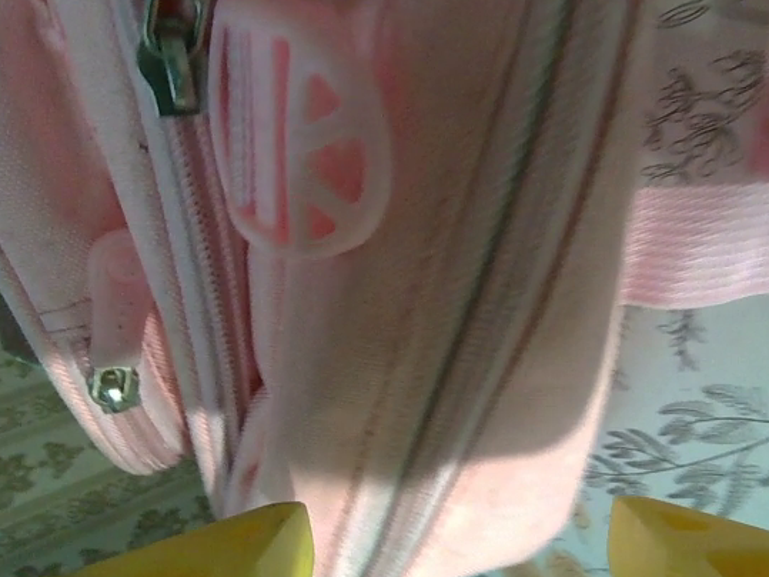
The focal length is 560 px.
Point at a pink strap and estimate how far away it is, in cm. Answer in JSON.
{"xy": [764, 249], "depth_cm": 12.5}
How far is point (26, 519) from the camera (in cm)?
66.1
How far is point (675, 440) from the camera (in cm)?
16.5
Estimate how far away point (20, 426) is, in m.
0.69
